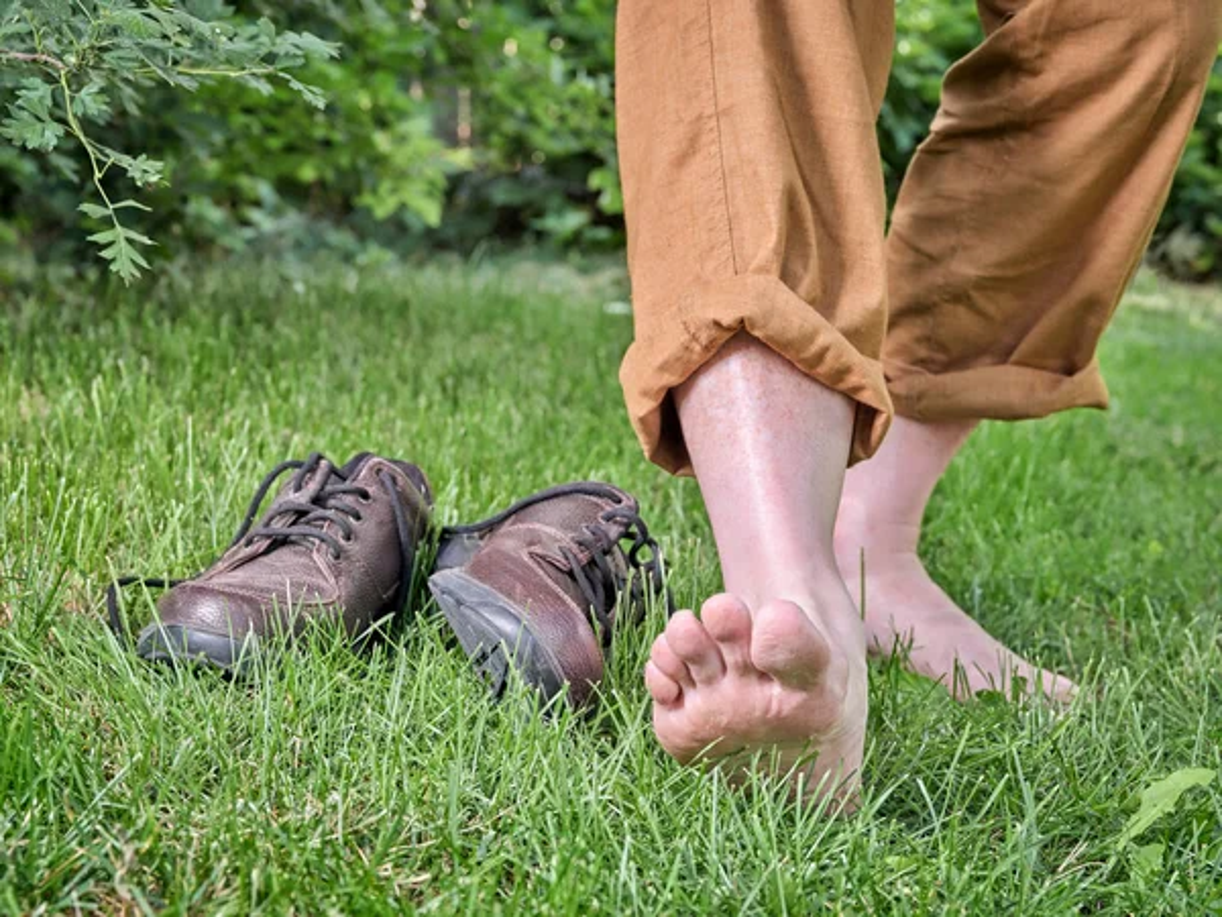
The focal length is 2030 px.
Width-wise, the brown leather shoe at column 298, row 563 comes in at 0.10 metres.
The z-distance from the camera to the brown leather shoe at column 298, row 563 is 1.15 metres.
